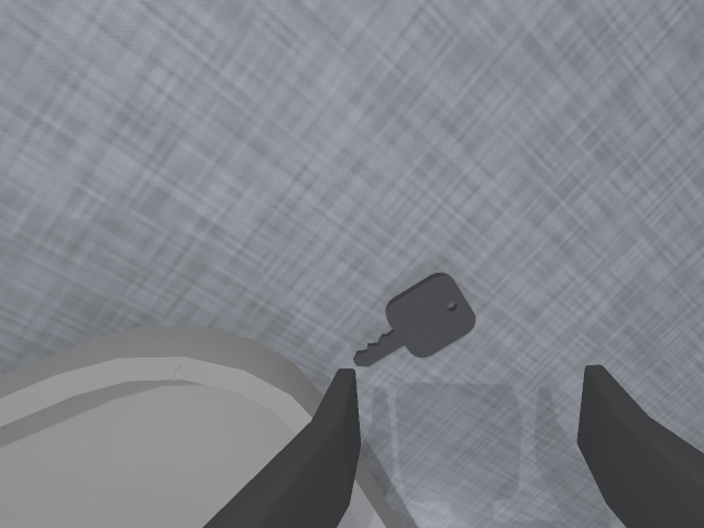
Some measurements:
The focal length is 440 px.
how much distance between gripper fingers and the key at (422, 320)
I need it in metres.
roughly 0.048 metres

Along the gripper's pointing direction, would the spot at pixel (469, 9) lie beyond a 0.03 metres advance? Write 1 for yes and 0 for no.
1

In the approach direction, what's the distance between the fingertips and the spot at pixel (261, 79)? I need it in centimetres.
The spot at pixel (261, 79): 3.3 centimetres.

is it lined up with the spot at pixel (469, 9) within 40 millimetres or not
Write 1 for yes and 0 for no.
0

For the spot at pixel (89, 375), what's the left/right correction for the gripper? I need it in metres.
That's 0.103 metres to the left.

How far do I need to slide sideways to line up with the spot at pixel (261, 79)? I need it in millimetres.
Should be 54 millimetres to the left.

